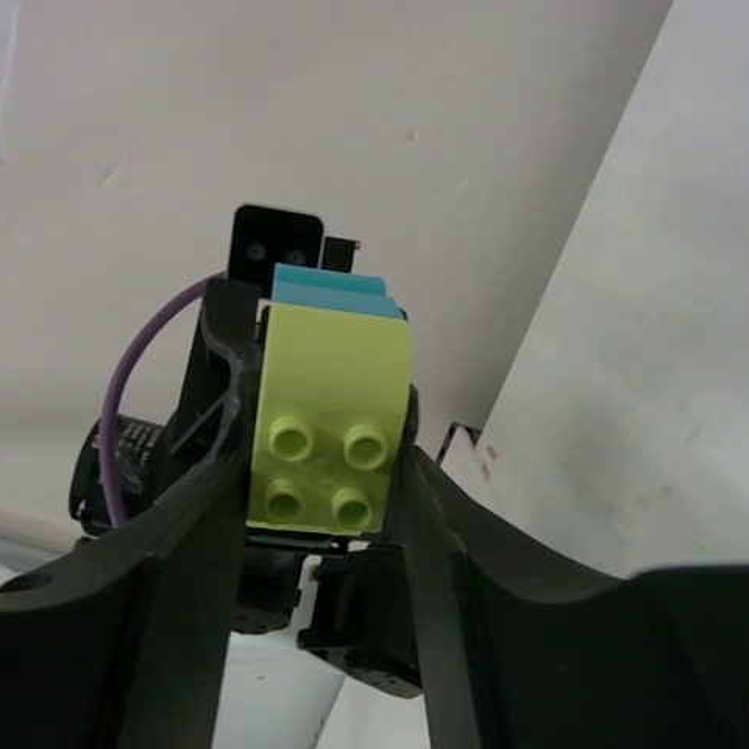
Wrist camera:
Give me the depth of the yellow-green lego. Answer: Approx. 13.3 centimeters.
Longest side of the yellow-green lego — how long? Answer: Approx. 5.0 centimeters.
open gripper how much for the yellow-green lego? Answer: Approx. 3.1 centimeters.
